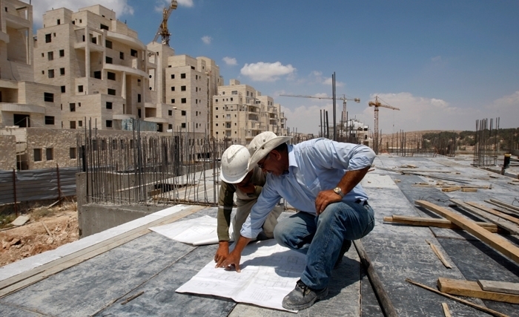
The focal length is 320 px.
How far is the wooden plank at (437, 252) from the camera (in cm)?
260.3
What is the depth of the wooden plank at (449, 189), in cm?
601.8
